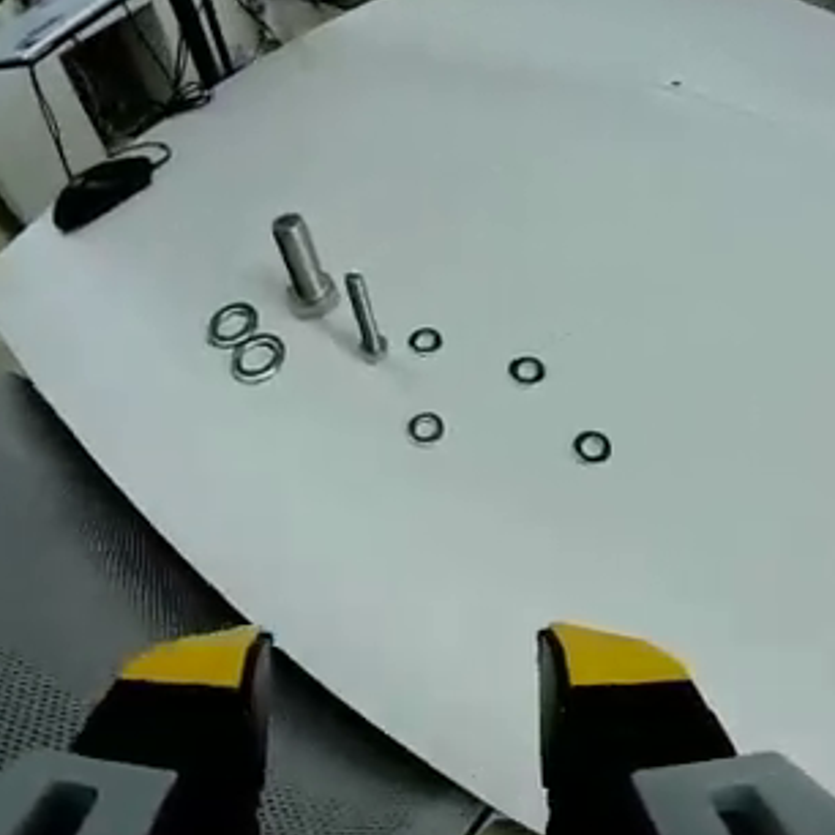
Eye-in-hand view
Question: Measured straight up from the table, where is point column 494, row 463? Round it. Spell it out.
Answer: Zero centimetres

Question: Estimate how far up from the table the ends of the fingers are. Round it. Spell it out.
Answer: Twelve centimetres

